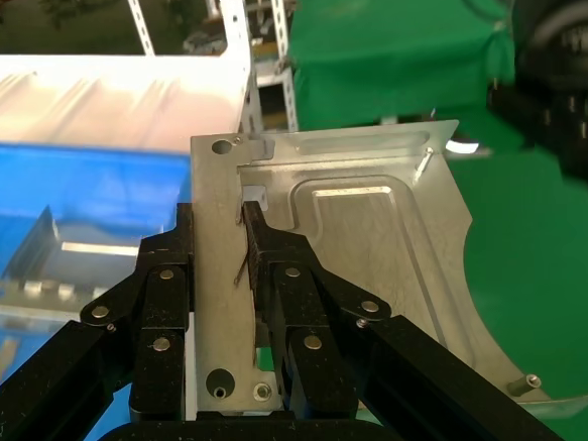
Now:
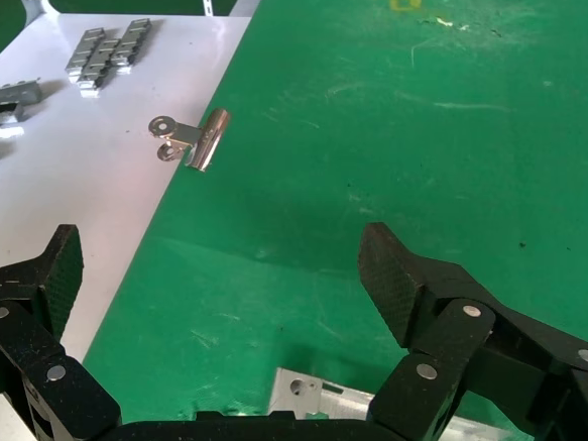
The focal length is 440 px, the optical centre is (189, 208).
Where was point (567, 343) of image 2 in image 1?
on the gripper
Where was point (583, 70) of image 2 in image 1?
out of view
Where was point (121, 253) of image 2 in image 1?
out of view
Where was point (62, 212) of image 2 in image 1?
out of view
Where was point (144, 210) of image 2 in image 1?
out of view
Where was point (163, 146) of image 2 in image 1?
out of view
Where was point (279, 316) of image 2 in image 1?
out of view
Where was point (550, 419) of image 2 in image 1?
on the gripper
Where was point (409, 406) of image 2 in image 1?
on the gripper
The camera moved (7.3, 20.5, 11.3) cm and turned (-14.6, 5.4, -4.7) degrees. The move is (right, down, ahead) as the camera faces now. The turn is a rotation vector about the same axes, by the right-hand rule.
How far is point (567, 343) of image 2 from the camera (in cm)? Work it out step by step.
Same point in image 1: it moves with the camera, so can't triangulate
Depth: about 9.5 cm
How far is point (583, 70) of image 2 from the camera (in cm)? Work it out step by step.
Same point in image 1: out of view, so can't triangulate
Depth: about 36.3 cm
